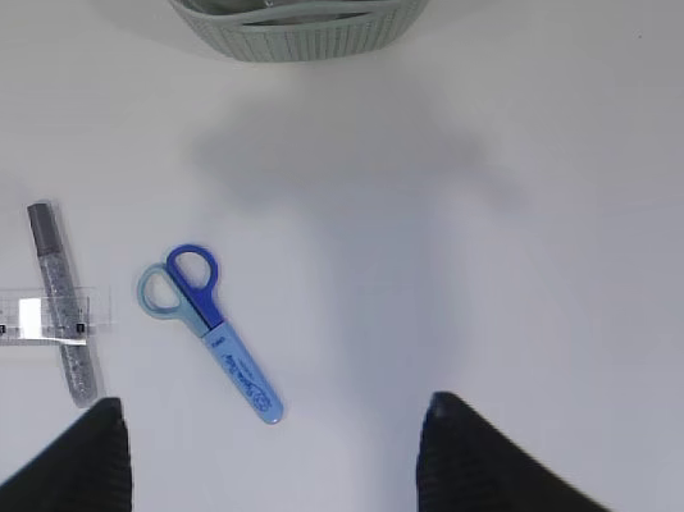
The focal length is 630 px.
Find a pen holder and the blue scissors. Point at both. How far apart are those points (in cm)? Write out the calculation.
Pen holder: at (315, 30), depth ≈ 32.4 cm
Blue scissors: at (195, 309), depth ≈ 38.8 cm
Difference in the image plane ≈ 16.2 cm
Depth difference = 38.8 - 32.4 = 6.4 cm
Straight-line distance = √(difference in the image plane² + depth difference²) = √(16.2² + 6.4²) = 17.4 cm
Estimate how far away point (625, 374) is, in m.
0.367
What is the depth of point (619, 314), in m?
0.369
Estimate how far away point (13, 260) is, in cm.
40.7
